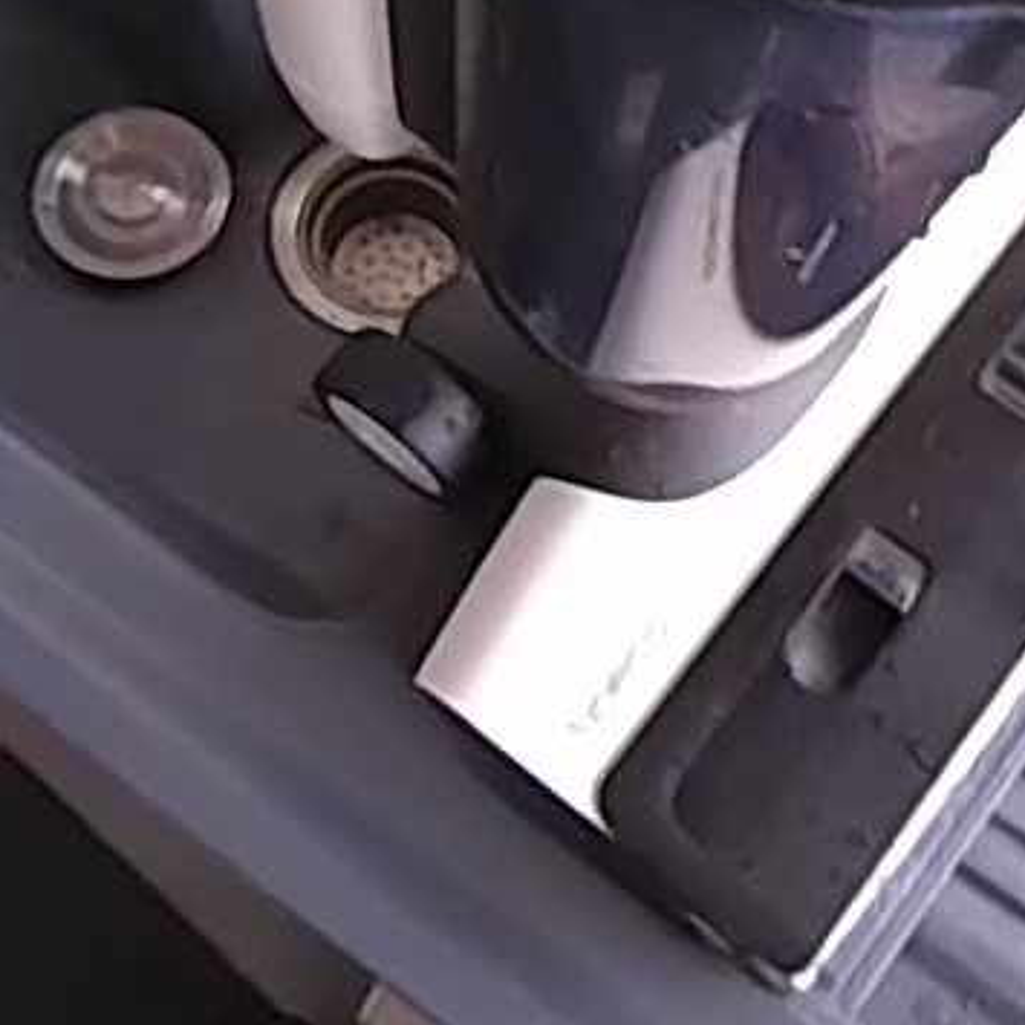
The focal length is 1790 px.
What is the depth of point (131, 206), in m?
0.79
